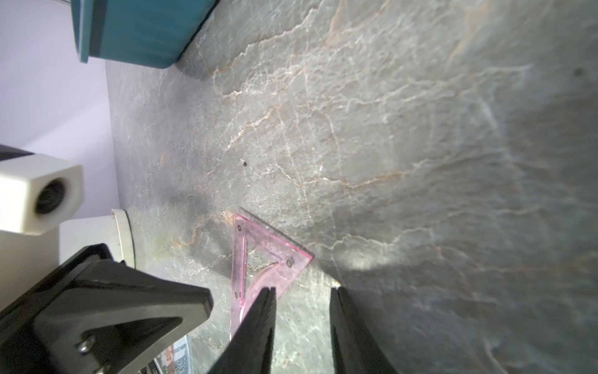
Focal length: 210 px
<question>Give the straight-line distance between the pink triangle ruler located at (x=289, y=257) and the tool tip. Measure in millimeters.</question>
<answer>29 mm</answer>
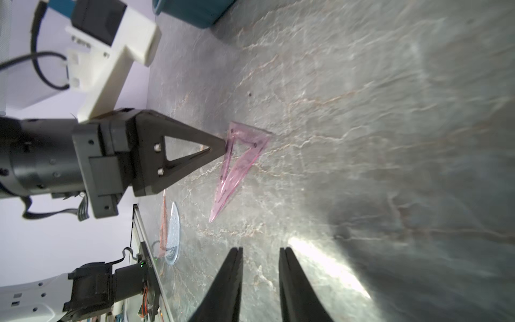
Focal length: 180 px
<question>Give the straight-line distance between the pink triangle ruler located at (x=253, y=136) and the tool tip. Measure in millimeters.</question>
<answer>100 mm</answer>
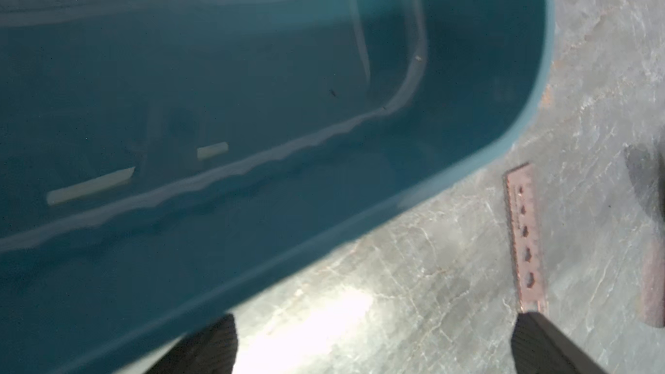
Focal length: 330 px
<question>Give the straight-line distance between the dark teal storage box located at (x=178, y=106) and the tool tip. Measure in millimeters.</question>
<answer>95 mm</answer>
